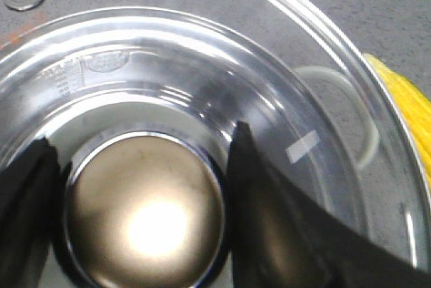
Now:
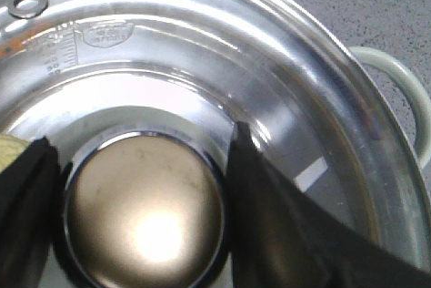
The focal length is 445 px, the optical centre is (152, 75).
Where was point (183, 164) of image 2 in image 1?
moved
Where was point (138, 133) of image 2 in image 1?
moved
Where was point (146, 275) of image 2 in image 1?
moved
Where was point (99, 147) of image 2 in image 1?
moved
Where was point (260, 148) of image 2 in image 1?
hidden
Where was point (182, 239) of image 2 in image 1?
moved
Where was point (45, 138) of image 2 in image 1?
on the gripper
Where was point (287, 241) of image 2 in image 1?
on the gripper
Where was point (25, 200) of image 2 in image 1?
on the gripper
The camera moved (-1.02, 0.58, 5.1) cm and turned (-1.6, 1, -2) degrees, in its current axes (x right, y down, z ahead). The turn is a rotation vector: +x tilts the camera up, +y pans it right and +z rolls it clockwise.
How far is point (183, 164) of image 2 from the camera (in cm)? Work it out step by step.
Same point in image 1: it moved, so can't triangulate
Depth ≈ 11.0 cm
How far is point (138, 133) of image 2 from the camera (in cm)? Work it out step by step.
Same point in image 1: it moved, so can't triangulate
Depth ≈ 11.3 cm
